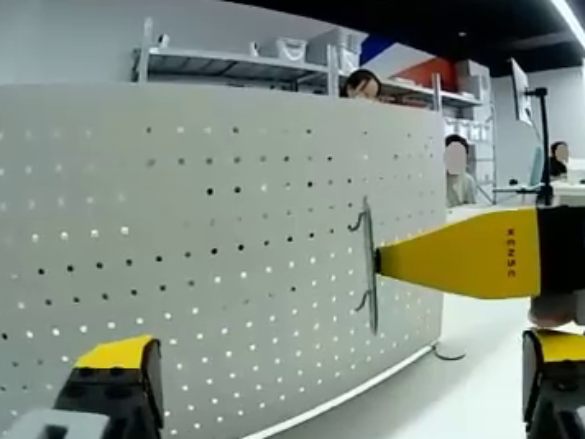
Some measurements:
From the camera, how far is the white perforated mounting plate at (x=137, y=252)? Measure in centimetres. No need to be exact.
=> It's about 26 centimetres away.
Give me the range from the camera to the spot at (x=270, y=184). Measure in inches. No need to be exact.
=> Approximately 13 inches.
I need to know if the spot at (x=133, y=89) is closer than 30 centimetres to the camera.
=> Yes
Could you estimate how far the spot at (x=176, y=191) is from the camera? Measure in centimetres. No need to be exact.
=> 27 centimetres.
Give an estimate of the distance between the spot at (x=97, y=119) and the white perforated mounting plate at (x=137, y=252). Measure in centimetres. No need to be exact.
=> That's roughly 11 centimetres.
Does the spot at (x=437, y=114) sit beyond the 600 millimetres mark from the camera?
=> No
